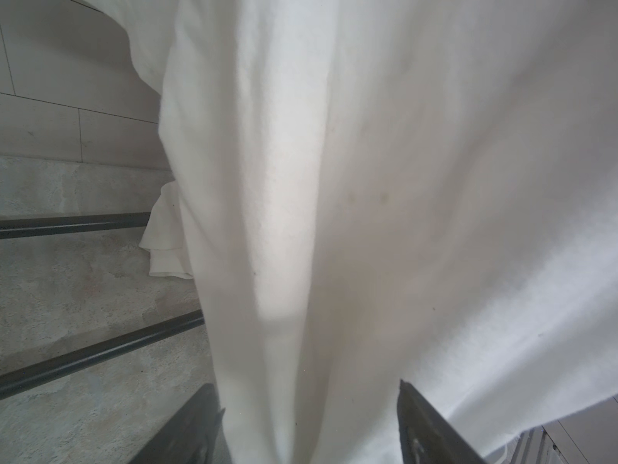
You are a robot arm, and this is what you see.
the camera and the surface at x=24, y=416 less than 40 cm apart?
Yes

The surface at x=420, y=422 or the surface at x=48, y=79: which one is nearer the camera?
The surface at x=420, y=422

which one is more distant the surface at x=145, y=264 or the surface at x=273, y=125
The surface at x=145, y=264

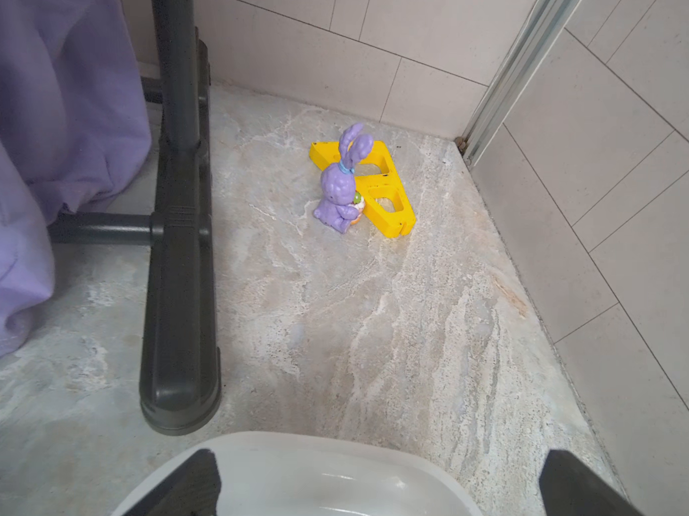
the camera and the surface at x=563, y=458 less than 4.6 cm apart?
No

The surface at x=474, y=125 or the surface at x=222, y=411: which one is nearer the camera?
The surface at x=222, y=411

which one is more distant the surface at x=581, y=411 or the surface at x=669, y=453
The surface at x=581, y=411

